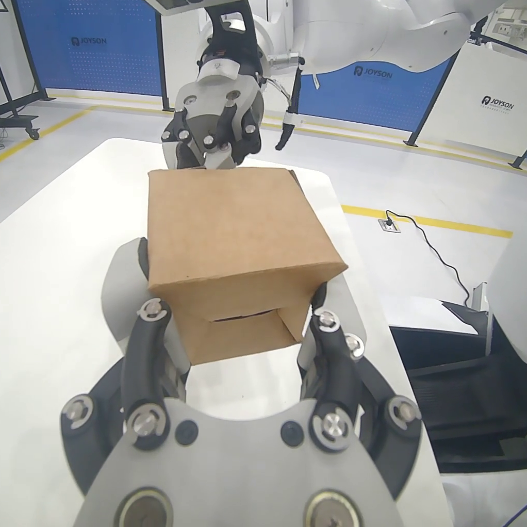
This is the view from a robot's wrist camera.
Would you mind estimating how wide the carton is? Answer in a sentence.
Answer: The real-world width of the carton is close to 7.6 cm.
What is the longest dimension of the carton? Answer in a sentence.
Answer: Measured along its longest side, the carton is about 10.9 cm.
